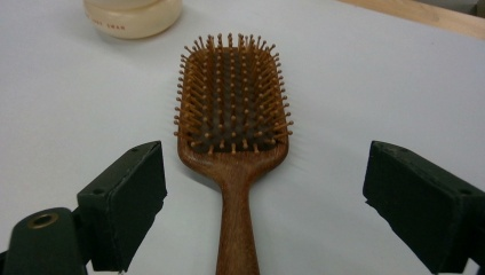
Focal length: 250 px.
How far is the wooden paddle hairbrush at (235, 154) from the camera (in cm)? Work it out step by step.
True span ≈ 7.7 cm
Endpoints: (179, 154), (286, 154)
Span in the image = 286 − 179 = 107 px
Distance from the camera = focal length × true span ÷ span in the image = 250 × 7.7 ÷ 107 = 18.0 cm
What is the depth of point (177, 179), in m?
0.181
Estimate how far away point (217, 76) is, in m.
0.219
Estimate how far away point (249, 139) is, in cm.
18.3
